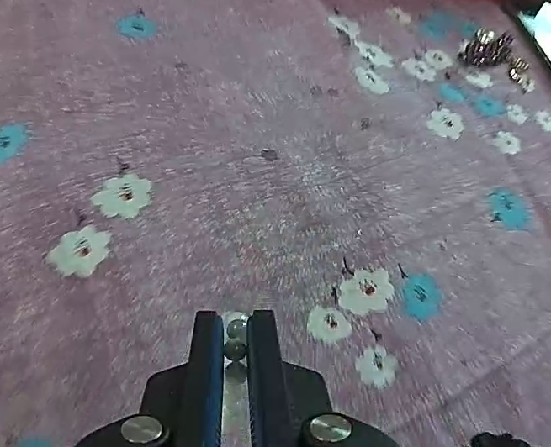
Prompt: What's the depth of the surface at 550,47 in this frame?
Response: around 368 millimeters

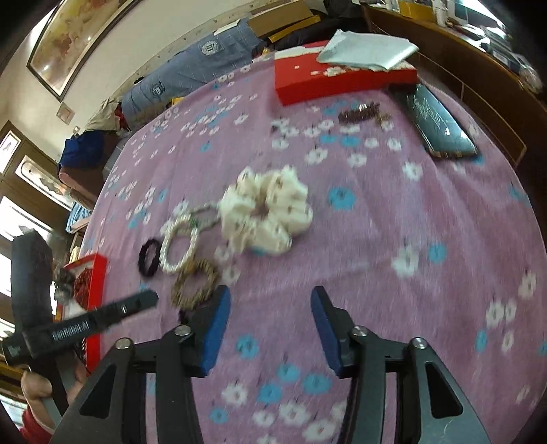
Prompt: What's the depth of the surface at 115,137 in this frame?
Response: around 1457 millimeters

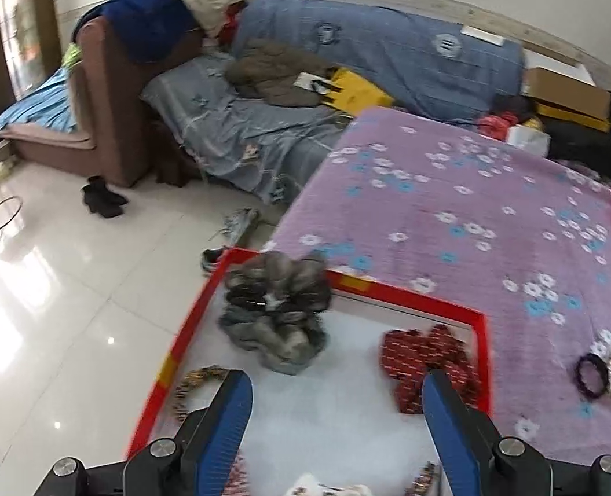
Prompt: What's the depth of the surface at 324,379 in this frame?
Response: around 283 millimeters

